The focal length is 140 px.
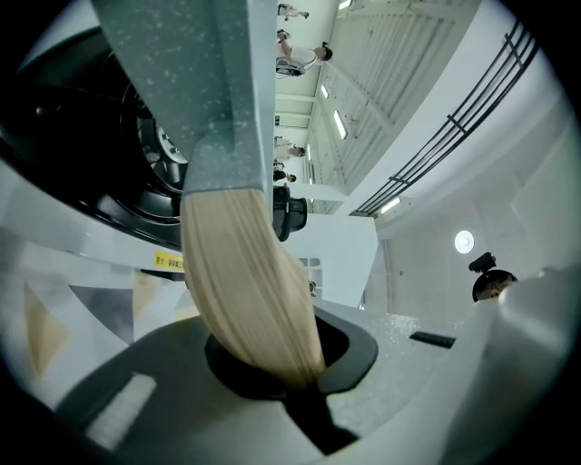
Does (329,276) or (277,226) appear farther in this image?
(329,276)

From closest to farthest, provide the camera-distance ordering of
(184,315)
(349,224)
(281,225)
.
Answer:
(184,315) → (281,225) → (349,224)

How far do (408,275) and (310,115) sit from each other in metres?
7.30

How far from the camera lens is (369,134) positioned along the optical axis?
7.067 ft

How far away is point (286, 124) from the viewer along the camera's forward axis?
5269mm

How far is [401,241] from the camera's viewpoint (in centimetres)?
402.5

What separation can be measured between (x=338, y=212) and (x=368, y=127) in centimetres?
207.2

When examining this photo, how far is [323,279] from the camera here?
2.89m

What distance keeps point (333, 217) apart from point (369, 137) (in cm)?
200.3

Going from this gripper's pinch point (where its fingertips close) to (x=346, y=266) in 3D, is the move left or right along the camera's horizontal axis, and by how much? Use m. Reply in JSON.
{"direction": "right", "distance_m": 1.335}

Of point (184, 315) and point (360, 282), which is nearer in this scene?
point (184, 315)

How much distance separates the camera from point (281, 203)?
1102 mm

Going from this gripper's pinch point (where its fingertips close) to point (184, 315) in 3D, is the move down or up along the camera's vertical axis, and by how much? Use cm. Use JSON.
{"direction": "down", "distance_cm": 11.9}

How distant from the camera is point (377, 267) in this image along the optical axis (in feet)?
16.03

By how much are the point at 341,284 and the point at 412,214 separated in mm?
2931

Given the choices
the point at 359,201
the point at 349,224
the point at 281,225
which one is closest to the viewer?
the point at 281,225

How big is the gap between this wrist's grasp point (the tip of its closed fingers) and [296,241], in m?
3.03

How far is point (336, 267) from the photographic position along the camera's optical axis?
299.6 centimetres

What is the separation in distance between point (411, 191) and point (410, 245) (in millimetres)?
2058

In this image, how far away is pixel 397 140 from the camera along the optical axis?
4.337ft

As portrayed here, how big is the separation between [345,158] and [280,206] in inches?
123.49

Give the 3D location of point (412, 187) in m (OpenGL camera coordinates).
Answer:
(2.889, 0.995, -2.492)

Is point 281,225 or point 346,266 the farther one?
point 346,266

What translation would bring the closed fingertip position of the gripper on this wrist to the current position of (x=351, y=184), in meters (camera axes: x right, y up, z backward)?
(1.268, 0.975, -2.467)

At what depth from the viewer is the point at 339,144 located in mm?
3479

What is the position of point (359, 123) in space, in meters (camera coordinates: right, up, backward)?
(1.551, 2.358, -2.399)

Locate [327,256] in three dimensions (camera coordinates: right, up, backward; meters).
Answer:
(0.876, -0.614, -3.056)
